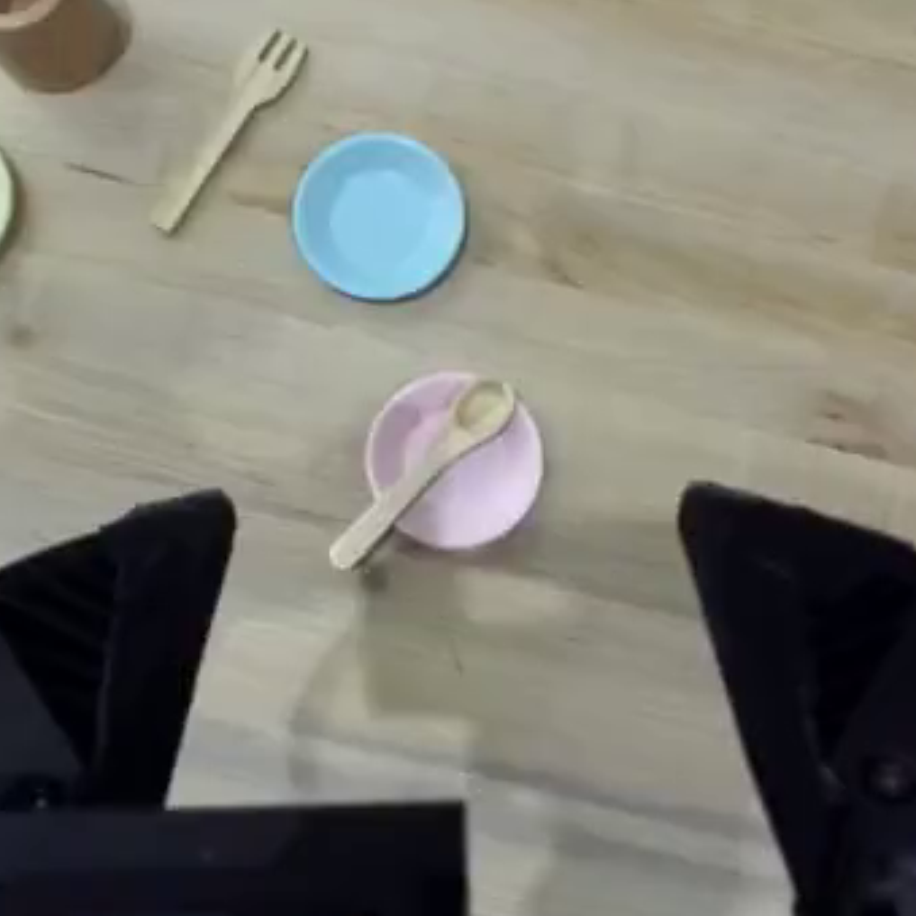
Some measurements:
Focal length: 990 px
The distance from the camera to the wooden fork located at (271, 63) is 46.6 cm.
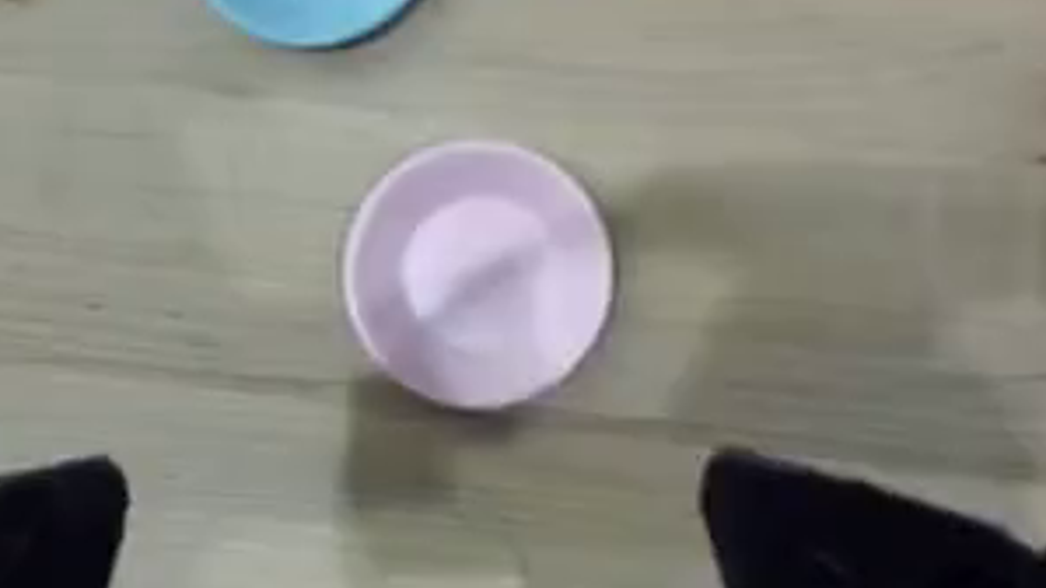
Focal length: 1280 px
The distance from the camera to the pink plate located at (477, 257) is 37.7 cm.
